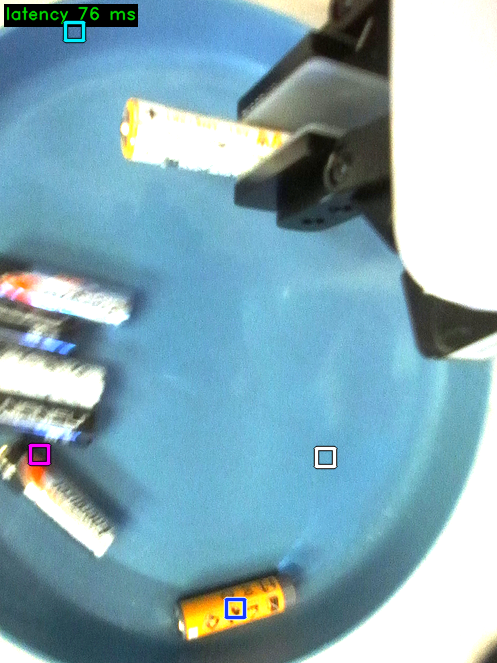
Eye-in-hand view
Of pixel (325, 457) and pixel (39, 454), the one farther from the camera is pixel (325, 457).
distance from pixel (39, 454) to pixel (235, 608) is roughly 10 centimeters
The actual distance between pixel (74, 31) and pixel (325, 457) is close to 19 centimeters.
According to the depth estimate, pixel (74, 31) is 20 centimeters from the camera.
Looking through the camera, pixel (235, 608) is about 21 centimeters away.
